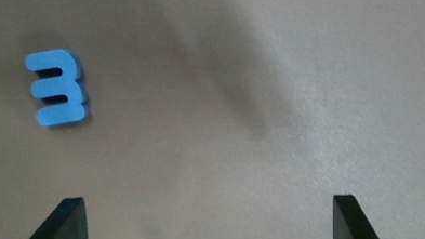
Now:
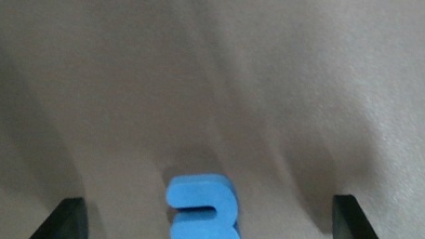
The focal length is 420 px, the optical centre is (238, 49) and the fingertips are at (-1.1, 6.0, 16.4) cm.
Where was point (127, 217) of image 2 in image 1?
[1, 84]
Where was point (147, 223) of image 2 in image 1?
[16, 86]
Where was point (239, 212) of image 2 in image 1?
[81, 72]
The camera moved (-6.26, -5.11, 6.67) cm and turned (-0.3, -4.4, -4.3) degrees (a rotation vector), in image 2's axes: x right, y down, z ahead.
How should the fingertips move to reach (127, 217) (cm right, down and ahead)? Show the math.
In image 1: (1, 84)
Lens distortion: small
With the camera's turn undone = (1, 84) rotated by (0.3, 4.4, 4.3) degrees = (40, 64)
Parallax in y = 64 - 217 = -153 px
Pixels from centre = 64 - 49 = 15 px
Depth = (focal length · move down - pixels from centre · move ahead) / parallax = (420 · (-5.11) - 15 · 6.67) / (-153) = (-2146.2 - 100.05) / (-153) = -2246.25 / (-153) = 14.7 cm
Right of the camera = (x - centre x) · depth / focal length = (127 - 238) · 14.7 / 420 = -3.9 cm
Down from the camera = (y - centre y) · depth / focal length = (217 - 49) · 14.7 / 420 = 5.9 cm
Offset = (right, down, depth) - fingertips = (-3.9, 5.9, 14.7) - (-1.1, 6.0, 16.4) = (-2.8, -0.1, -1.7) cm
Between the fingers? maybe
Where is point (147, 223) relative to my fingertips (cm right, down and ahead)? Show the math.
In image 1: (16, 86)
Lens distortion: small
With the camera's turn undone = (16, 86) rotated by (0.3, 4.4, 4.3) degrees = (54, 68)
Parallax in y = 68 - 223 = -155 px
Pixels from centre = 68 - 49 = 19 px
Depth = (focal length · move down - pixels from centre · move ahead) / parallax = (420 · (-5.11) - 19 · 6.67) / (-155) = (-2146.2 - 126.73) / (-155) = -2272.93 / (-155) = 14.7 cm
Right of the camera = (x - centre x) · depth / focal length = (147 - 238) · 14.7 / 420 = -3.2 cm
Down from the camera = (y - centre y) · depth / focal length = (223 - 49) · 14.7 / 420 = 6.1 cm
Offset = (right, down, depth) - fingertips = (-3.2, 6.1, 14.7) - (-1.1, 6.0, 16.4) = (-2.1, 0.1, -1.7) cm
Between the fingers? maybe
